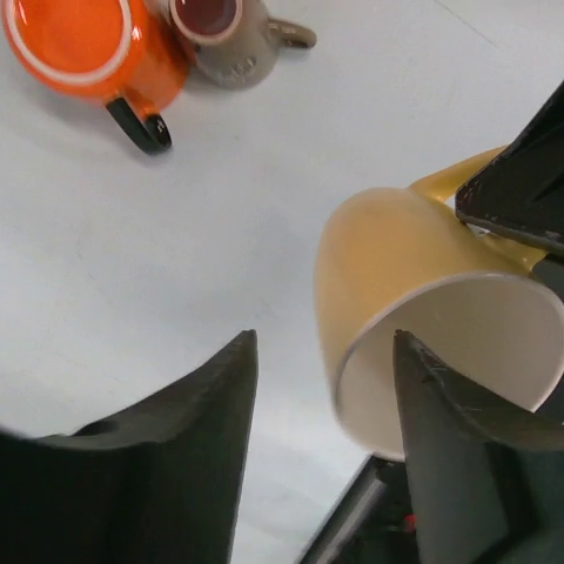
Mirror the photo across its vertical centre line. From the orange mug seen at (80, 41), which way is the tan mug seen at (228, 35) now, left or right? left
Wedging a spacer between the tan mug seen at (228, 35) and the orange mug seen at (80, 41), should it be placed just left or right of the orange mug seen at (80, 41) in the image? right
